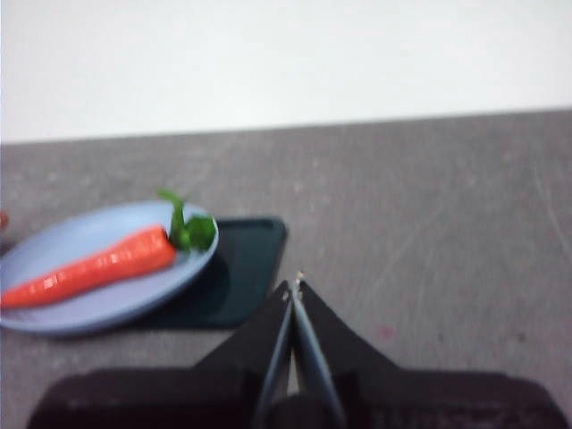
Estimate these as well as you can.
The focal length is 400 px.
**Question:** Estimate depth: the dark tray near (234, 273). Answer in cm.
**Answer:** 36.9 centimeters

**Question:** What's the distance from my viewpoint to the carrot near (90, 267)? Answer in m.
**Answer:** 0.342 meters

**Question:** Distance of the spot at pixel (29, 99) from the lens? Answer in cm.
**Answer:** 79.8 centimeters

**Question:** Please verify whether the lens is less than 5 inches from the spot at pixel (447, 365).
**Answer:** No

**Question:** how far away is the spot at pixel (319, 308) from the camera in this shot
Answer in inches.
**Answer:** 4.2 inches

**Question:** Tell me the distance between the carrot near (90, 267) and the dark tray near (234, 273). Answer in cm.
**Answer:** 12.1 centimeters

